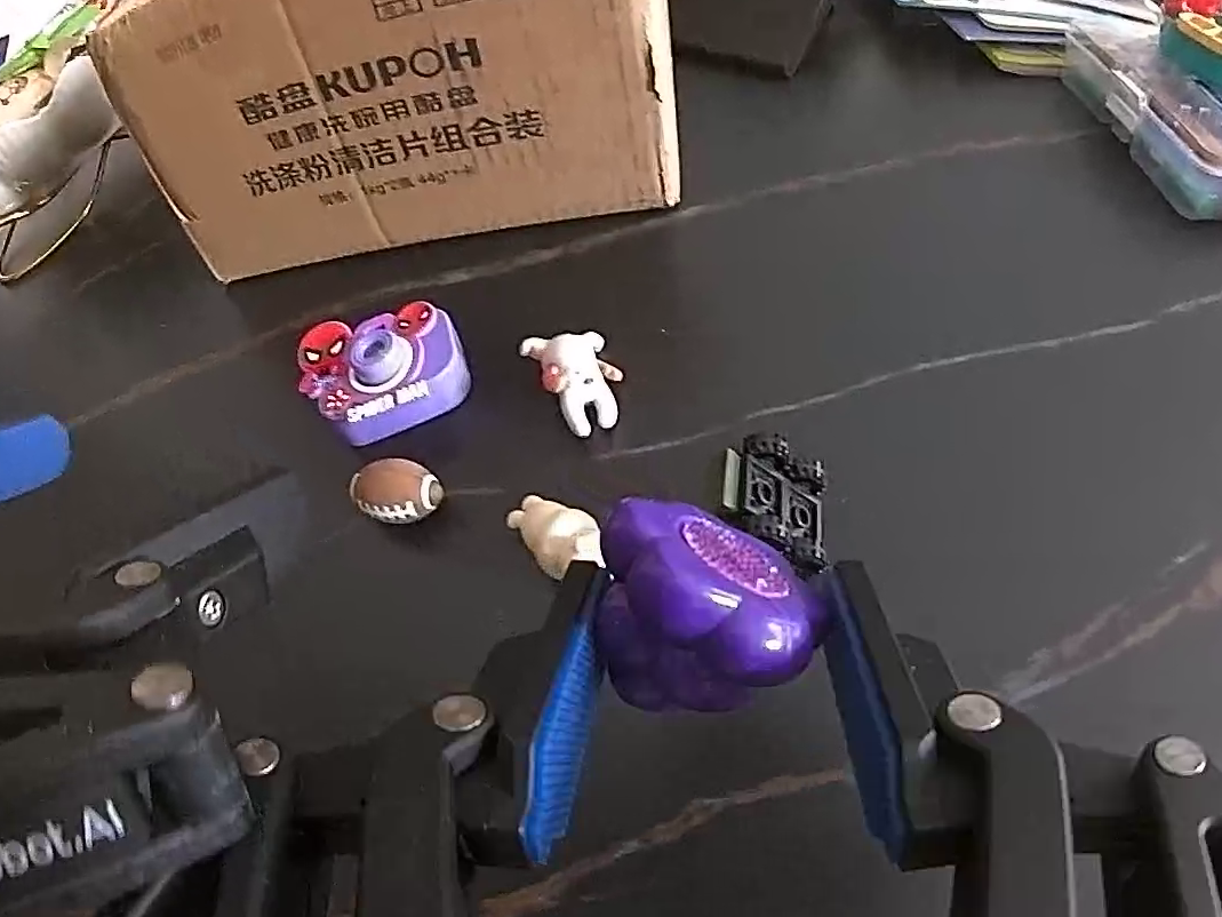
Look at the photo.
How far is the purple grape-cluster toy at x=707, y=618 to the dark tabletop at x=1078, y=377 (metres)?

0.187

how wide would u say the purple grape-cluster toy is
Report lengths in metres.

0.035

